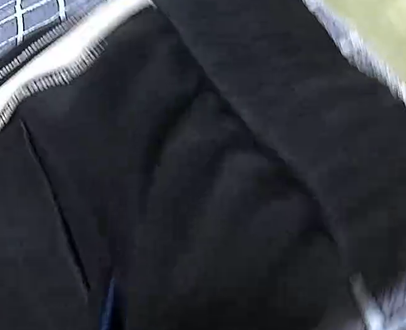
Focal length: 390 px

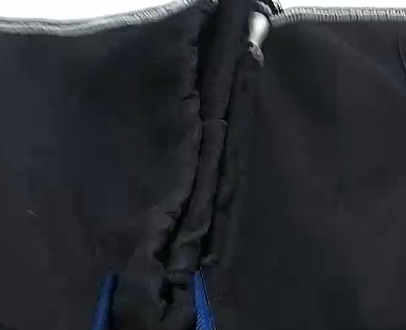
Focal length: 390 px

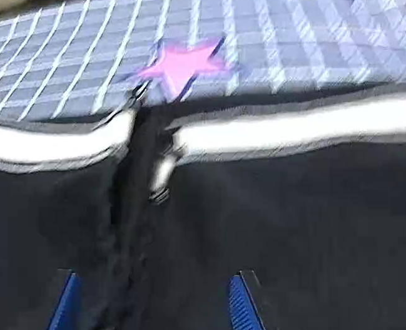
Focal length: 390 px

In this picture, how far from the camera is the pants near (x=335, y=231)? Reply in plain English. The pants near (x=335, y=231) sits about 20.2 cm away.
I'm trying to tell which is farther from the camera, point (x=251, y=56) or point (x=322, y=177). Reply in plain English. Farther: point (x=251, y=56)
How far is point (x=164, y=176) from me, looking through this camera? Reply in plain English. The camera is 25.8 cm from point (x=164, y=176).
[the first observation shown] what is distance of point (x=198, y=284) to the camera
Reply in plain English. I'd estimate 9.4 cm.
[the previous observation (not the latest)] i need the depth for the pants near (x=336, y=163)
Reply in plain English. It's 14.1 cm away.
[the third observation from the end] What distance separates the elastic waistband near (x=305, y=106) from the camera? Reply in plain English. 11.0 cm or so.
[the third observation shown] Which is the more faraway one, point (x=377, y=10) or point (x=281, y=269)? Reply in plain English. point (x=377, y=10)
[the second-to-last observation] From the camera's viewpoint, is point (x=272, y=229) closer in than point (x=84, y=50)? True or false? true
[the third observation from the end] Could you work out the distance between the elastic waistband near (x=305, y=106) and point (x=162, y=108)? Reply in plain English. The distance is about 4.8 cm.
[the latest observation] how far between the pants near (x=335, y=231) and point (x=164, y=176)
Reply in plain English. About 11.7 cm, straight-line.
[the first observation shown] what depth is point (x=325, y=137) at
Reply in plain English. The camera is 10.3 cm from point (x=325, y=137).
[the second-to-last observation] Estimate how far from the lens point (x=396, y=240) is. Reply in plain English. Its depth is about 12.0 cm.
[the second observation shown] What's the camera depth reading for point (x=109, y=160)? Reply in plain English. Looks like 15.3 cm.
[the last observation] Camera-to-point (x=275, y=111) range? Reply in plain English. Its depth is about 29.2 cm.
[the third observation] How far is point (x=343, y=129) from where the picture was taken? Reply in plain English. About 26.2 cm.
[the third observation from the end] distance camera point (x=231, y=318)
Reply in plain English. That's 8.9 cm.
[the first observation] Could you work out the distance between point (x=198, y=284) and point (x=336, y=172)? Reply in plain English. Estimated: 4.6 cm.
